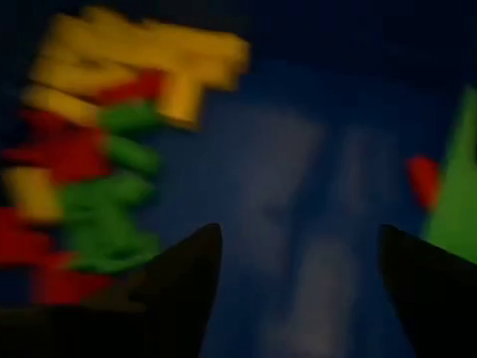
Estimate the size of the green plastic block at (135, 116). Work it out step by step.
Real size ≈ 6.7 cm
Endpoints: (100, 122), (158, 113)
Size in pixels = sqrt((158 - 100)^2 + (122 - 113)^2) = 59 px
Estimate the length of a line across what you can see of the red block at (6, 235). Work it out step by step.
Real size ≈ 6.0 cm
Endpoints: (6, 208), (6, 265)
Size in pixels = 265 - 208 = 57 px
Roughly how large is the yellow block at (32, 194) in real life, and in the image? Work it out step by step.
Real size ≈ 6.7 cm
Endpoints: (23, 167), (42, 223)
Size in pixels = sqrt((42 - 23)^2 + (223 - 167)^2) = 59 px
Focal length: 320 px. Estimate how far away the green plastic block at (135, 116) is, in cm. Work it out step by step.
Distance from the camera = focal length * real size / size in pixels = 320 * 6.7 / 59 = 36.3 cm
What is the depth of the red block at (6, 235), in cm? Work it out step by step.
Distance from the camera = focal length * real size / size in pixels = 320 * 6.0 / 57 = 33.7 cm
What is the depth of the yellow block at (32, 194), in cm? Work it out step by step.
Distance from the camera = focal length * real size / size in pixels = 320 * 6.7 / 59 = 36.3 cm
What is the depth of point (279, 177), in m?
0.40
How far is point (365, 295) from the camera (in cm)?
36.9
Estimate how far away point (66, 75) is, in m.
0.38
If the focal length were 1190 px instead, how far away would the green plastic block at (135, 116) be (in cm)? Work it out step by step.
Distance from the camera = focal length * real size / size in pixels = 1190 * 6.7 / 59 = 135.1 cm
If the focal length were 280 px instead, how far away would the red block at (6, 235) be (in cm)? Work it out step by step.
Distance from the camera = focal length * real size / size in pixels = 280 * 6.0 / 57 = 29.5 cm
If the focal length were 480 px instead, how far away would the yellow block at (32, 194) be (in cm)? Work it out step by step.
Distance from the camera = focal length * real size / size in pixels = 480 * 6.7 / 59 = 54.5 cm
